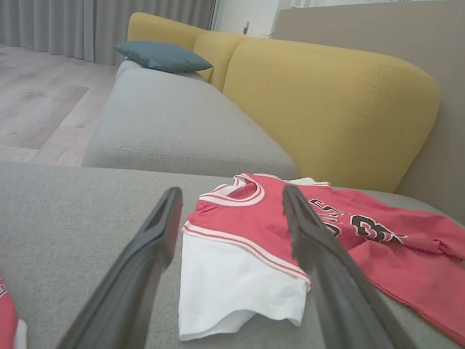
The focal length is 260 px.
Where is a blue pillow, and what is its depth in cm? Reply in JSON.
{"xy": [164, 57], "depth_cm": 153.4}
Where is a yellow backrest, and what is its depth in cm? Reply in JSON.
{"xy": [343, 102], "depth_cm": 67.0}
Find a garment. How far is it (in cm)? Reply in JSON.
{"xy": [410, 247], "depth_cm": 36.3}
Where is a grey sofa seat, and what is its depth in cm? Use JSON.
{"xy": [173, 128], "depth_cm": 66.5}
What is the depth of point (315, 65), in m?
0.802
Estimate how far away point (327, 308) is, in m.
0.066
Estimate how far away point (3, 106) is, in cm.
135.9
